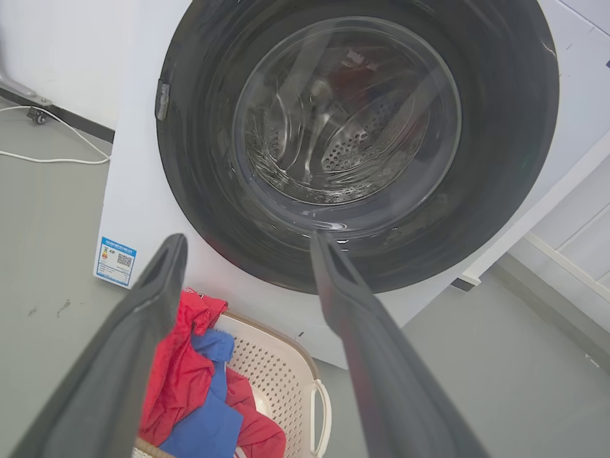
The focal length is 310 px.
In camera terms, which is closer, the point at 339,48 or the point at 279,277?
the point at 339,48

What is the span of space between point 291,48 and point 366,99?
125 mm

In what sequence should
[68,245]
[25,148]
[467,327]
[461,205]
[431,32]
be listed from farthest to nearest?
[467,327] > [25,148] > [68,245] > [461,205] > [431,32]

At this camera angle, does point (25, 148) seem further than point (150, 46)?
Yes

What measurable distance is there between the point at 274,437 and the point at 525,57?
0.628 m

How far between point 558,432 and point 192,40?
1345 millimetres

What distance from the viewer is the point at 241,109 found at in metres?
0.426

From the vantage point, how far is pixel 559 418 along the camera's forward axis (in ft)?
3.357

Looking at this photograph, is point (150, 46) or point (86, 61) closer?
point (150, 46)

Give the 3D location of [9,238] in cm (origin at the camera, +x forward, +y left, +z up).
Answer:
(58.8, 64.3, -2.2)

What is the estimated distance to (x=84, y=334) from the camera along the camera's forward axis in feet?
1.734

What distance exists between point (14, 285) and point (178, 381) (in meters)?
0.395

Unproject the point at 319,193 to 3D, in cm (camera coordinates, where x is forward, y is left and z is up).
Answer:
(53.0, -2.2, 5.9)

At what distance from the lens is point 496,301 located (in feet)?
4.807

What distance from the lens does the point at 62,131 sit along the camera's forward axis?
94.6 centimetres

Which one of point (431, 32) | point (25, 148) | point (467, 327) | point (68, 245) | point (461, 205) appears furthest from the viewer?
point (467, 327)

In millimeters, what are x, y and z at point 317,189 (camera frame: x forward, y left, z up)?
(527, -19, 67)

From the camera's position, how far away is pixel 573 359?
1.378 metres

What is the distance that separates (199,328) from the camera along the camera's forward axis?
0.500 meters

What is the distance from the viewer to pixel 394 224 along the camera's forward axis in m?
0.501

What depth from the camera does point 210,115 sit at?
1.303 ft

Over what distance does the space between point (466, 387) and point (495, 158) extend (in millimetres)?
775

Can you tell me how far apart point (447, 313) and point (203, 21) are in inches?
47.07
